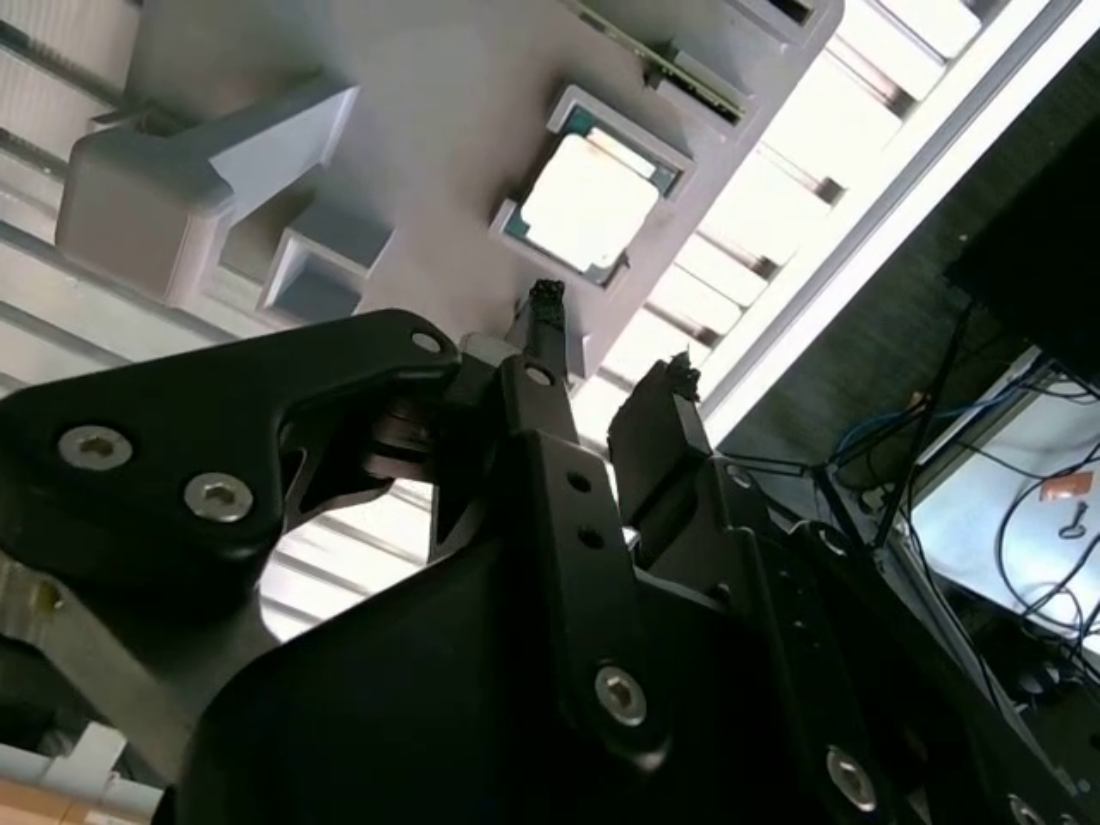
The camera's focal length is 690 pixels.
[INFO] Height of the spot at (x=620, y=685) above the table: 240 mm
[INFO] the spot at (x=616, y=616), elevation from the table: 232 mm
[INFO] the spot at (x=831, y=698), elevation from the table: 235 mm
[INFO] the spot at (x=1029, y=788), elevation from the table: 239 mm
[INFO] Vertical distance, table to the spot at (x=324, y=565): 0 mm
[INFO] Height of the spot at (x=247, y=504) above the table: 226 mm
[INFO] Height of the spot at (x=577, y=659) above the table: 239 mm
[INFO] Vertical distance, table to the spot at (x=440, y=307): 0 mm
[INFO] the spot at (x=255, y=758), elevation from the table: 251 mm
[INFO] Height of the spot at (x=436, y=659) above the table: 237 mm
